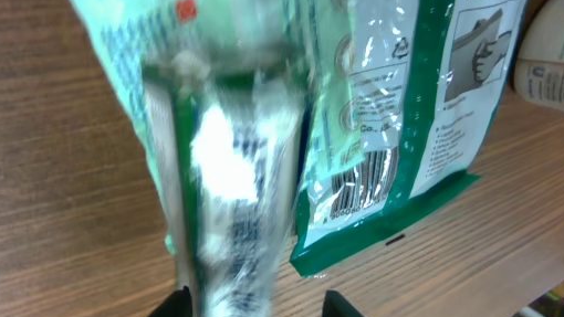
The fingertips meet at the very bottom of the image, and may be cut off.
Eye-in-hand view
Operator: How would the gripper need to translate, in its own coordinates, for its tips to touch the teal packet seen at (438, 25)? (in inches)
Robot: right: 3.0 inches, up: 2.6 inches and forward: 3.6 inches
